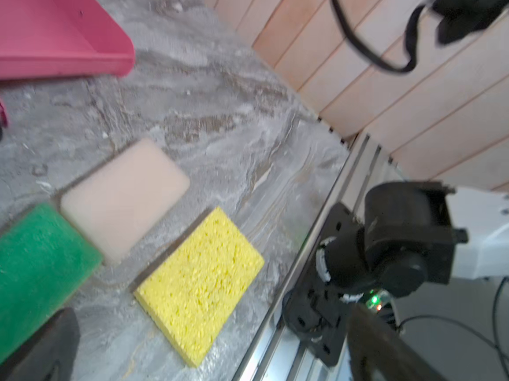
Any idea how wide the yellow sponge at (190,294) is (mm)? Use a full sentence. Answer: The physical width of the yellow sponge at (190,294) comes out to 75 millimeters.
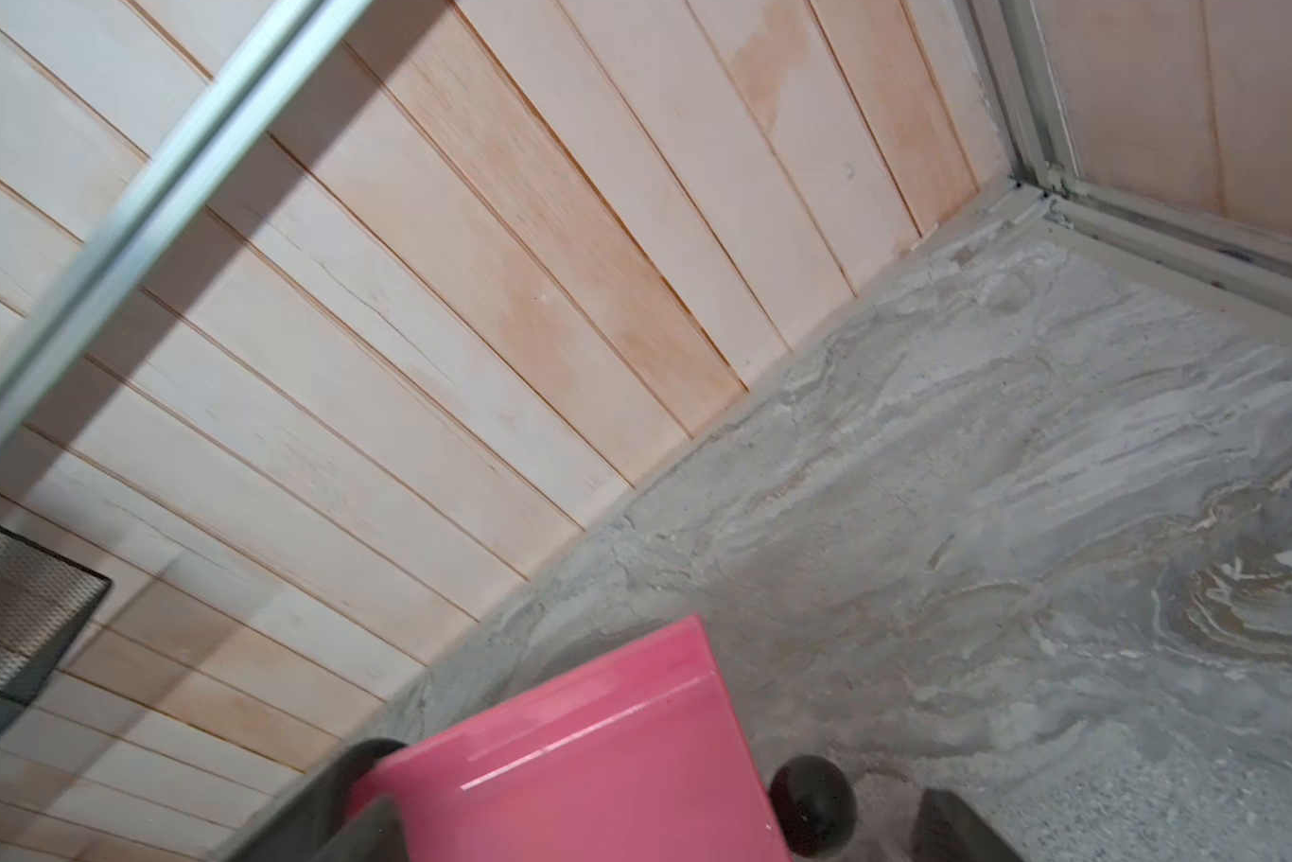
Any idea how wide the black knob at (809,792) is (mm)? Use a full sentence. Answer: The physical width of the black knob at (809,792) comes out to 28 millimeters.
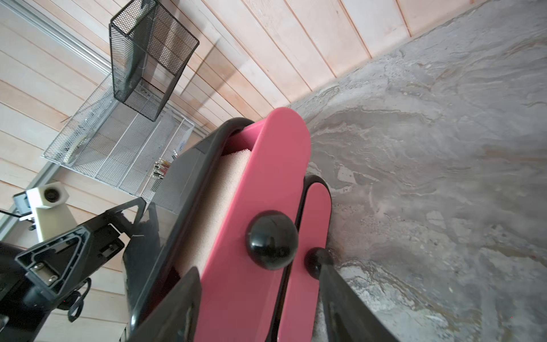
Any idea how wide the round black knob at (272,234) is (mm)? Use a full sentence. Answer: The physical width of the round black knob at (272,234) comes out to 30 millimeters.
